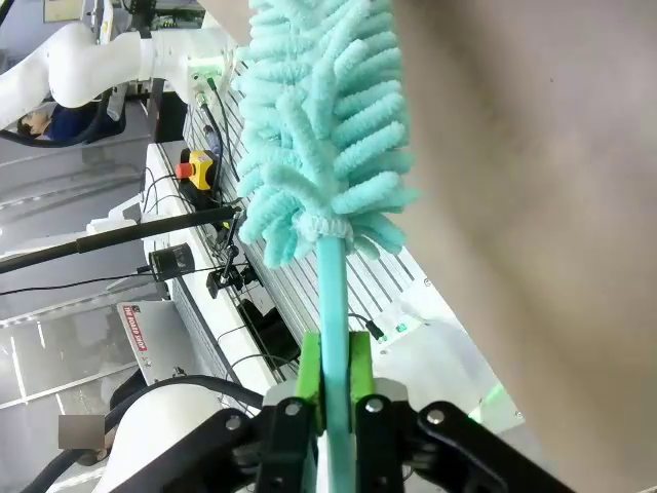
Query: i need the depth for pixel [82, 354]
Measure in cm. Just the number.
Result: 254.0
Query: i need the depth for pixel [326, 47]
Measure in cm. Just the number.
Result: 11.6
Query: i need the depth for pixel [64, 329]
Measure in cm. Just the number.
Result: 254.8
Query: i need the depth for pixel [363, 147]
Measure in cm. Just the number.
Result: 11.4
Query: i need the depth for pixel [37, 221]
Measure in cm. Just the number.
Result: 283.6
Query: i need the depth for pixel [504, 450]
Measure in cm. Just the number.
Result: 7.8
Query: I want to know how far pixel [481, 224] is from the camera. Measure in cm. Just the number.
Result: 25.3
